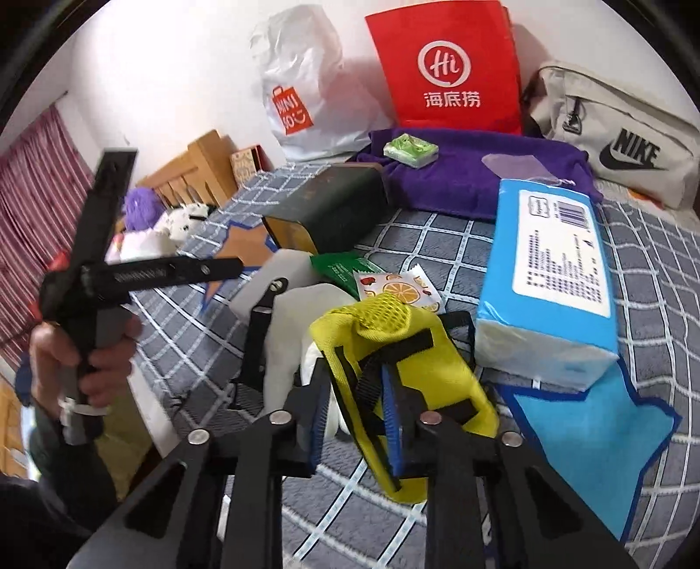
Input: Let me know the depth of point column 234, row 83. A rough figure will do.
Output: 59 cm.
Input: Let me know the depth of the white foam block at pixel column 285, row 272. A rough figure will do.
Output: 23 cm.
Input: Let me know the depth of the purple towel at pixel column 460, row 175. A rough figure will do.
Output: 32 cm.
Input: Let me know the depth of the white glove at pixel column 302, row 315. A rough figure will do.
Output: 19 cm.
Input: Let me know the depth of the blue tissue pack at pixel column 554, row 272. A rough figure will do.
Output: 13 cm.
